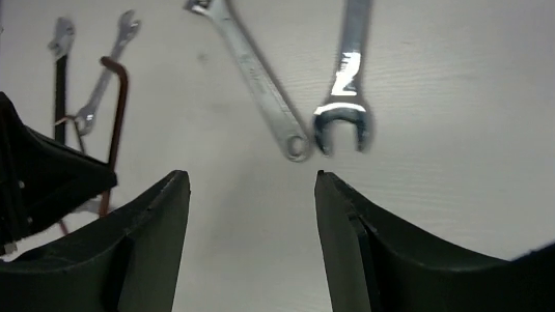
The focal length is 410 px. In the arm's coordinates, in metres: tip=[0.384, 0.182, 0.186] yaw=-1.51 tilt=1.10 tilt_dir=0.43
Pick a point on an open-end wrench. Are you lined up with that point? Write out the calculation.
Open-end wrench: at (356, 31)
Spot straight below the gripper: (397, 176)
Error right in the picture ≈ -0.026 m
Error up in the picture ≈ 0.114 m
Picture right, in the arm's axes = (cos(yaw), sin(yaw)) = (cos(-1.51), sin(-1.51)) = (0.061, -0.998)
Picture up, in the arm's axes = (-sin(yaw), cos(yaw)) = (0.998, 0.061)
Move = error right * picture right + error up * picture up = -0.026 * (0.061, -0.998) + 0.114 * (0.998, 0.061) = (0.112, 0.033) m
Target = tip + move = (0.384, 0.182) + (0.112, 0.033) = (0.496, 0.215) m
Distance to move = sqrt(0.112^2 + 0.033^2) = 0.117 m
Lined up (within 0.02 m)? 0.117 >= 0.02, so no
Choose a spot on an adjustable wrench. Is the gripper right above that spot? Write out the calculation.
Adjustable wrench: at (244, 67)
Spot straight below the gripper: (397, 176)
Error right in the picture ≈ -0.133 m
Error up in the picture ≈ 0.099 m
Picture right, in the arm's axes = (cos(yaw), sin(yaw)) = (cos(-1.51), sin(-1.51)) = (0.061, -0.998)
Picture up, in the arm's axes = (-sin(yaw), cos(yaw)) = (0.998, 0.061)
Move = error right * picture right + error up * picture up = -0.133 * (0.061, -0.998) + 0.099 * (0.998, 0.061) = (0.091, 0.139) m
Target = tip + move = (0.384, 0.182) + (0.091, 0.139) = (0.475, 0.321) m
Distance to move = sqrt(0.091^2 + 0.139^2) = 0.166 m
Lined up (within 0.02 m)? 0.166 >= 0.02, so no
